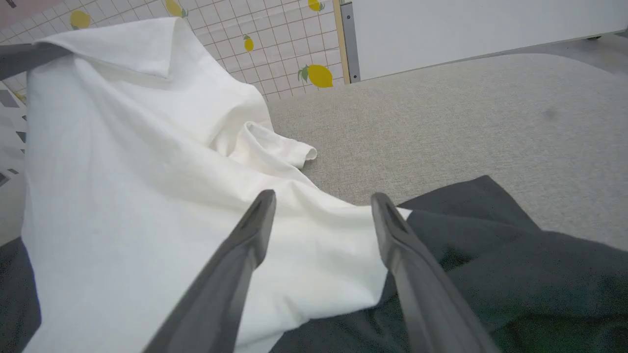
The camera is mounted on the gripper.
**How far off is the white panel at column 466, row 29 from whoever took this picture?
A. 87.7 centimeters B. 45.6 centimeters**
A

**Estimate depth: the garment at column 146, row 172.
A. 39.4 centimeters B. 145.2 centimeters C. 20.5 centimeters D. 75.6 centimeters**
C

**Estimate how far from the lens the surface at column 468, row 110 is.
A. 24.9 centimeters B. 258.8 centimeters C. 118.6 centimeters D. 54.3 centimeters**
A

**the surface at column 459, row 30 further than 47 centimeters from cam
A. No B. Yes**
B

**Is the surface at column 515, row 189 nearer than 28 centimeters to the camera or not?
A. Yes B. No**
A

